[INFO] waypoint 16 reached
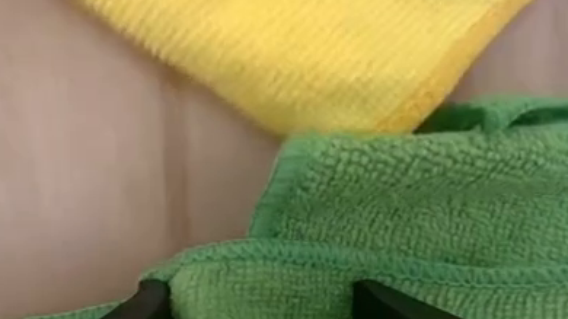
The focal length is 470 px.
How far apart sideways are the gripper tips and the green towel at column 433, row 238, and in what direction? 1.5 inches to the right.
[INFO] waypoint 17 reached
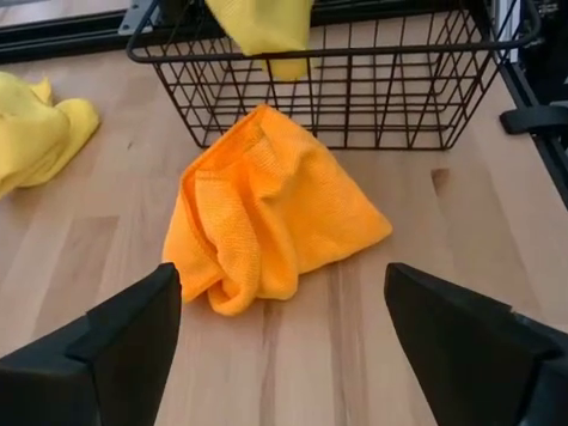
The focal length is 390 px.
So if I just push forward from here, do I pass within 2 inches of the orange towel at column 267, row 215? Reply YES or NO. YES.
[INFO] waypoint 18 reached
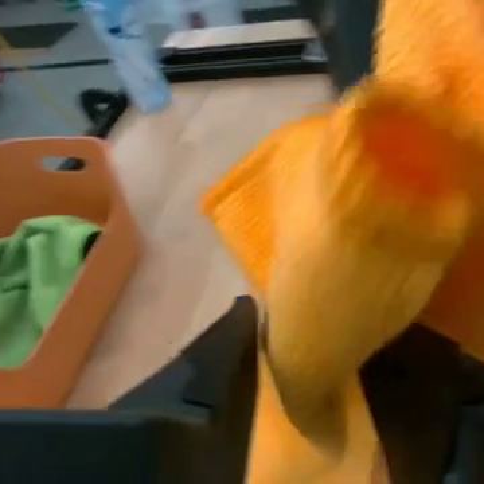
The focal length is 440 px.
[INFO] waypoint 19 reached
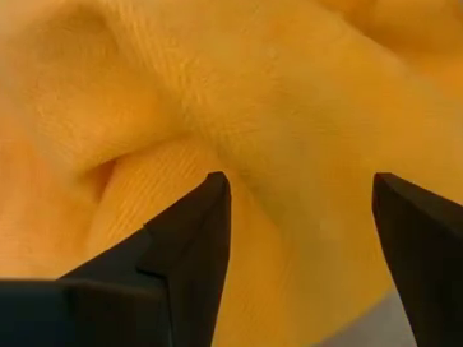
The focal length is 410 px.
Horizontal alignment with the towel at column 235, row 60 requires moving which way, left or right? Left.
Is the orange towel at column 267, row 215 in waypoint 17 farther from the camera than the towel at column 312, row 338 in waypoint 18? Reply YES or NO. YES.
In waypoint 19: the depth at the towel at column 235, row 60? 4.9 inches.
